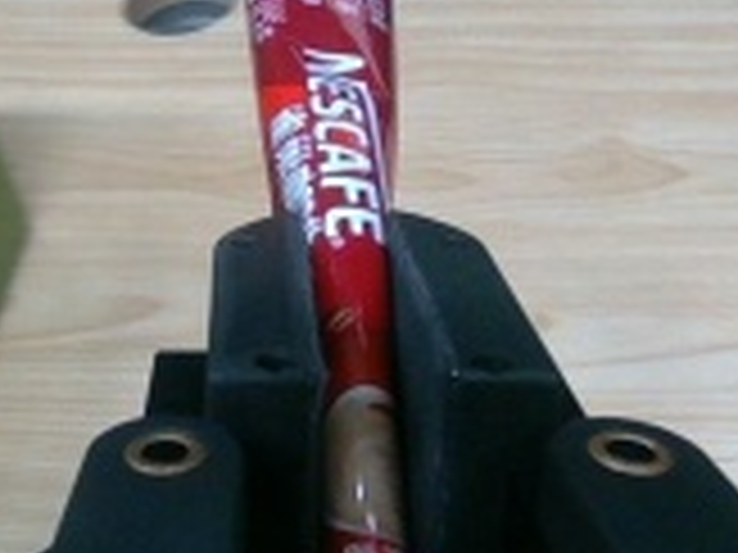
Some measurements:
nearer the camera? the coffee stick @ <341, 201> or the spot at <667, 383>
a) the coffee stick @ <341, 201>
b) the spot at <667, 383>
a
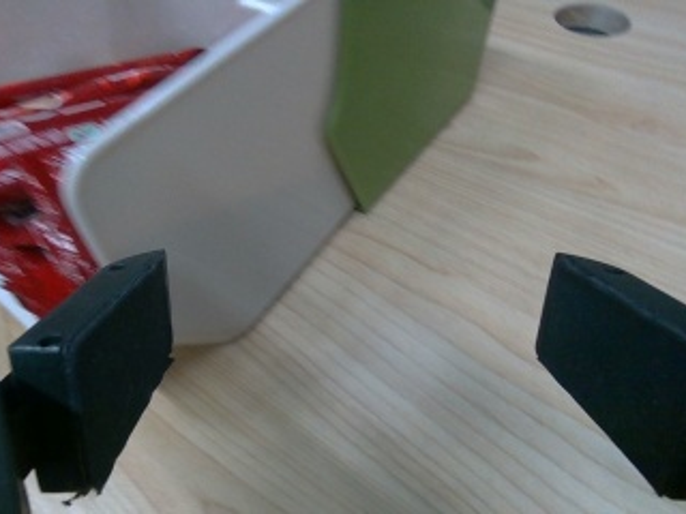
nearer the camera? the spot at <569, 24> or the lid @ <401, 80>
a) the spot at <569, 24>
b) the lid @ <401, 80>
b
